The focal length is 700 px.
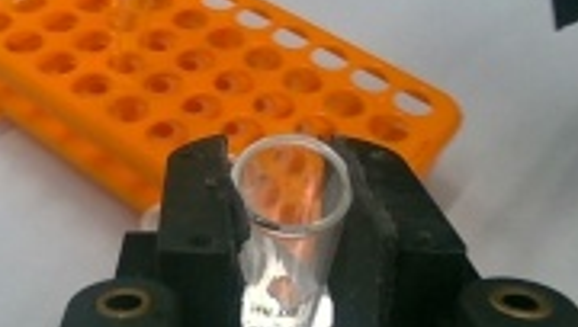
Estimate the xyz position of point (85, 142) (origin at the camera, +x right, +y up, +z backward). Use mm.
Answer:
(-94, 10, -312)

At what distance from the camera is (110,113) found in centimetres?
29.5

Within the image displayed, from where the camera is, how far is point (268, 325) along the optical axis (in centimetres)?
10.4

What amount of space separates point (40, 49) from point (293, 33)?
0.404ft

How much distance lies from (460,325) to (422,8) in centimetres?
40.1

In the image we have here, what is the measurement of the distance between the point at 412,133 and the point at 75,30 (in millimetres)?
163

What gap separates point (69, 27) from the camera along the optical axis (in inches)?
13.22

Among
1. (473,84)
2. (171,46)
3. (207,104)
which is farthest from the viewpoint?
(473,84)

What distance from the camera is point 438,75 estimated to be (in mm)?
412

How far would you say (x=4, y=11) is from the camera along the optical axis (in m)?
0.328

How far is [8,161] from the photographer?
0.327 meters

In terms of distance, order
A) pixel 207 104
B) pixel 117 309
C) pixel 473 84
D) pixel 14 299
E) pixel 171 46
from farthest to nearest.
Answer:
pixel 473 84
pixel 171 46
pixel 207 104
pixel 14 299
pixel 117 309

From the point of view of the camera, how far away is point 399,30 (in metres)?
0.436

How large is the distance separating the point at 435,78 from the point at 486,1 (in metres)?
0.089

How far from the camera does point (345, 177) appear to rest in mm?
99

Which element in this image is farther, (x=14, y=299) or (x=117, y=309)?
(x=14, y=299)

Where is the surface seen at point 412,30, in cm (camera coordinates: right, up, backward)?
(7.3, 8.1, -43.7)

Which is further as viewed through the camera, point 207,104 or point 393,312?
point 207,104

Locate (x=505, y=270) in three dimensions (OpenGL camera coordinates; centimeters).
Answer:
(9.6, -4.9, -32.4)

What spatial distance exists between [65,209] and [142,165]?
0.196 feet

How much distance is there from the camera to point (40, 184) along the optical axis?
12.62 inches

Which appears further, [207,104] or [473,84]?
[473,84]
